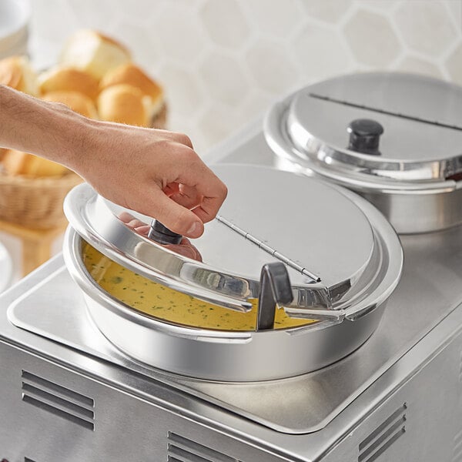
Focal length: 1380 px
[request] Measure the bread roll at [93, 53] to the lid of soup warmer at [259, 236], straight line.
[reply] Best guess: 62 cm.
[request] Between the surface at [326, 199] and the surface at [400, 36], how much farther out is the latter?
[reply] Just about 38 cm.
[request] Is distance camera to the lid of soup warmer at [259, 236] smaller than 200 cm? Yes or no?
[reply] Yes
[request] How much is the distance from the surface at [322, 351] to the surface at [326, 199]?
[reply] Best guess: 14 cm.
[request] how far away is the bread roll at [93, 53] from the camera in this shot
[reply] Its depth is about 155 cm.
[request] What distance separates the surface at [322, 351] from the camera?
[reply] It's about 96 cm away.
[request] Along the viewing direction, how far away is the surface at [369, 353]?
[reply] Maybe 99 cm.
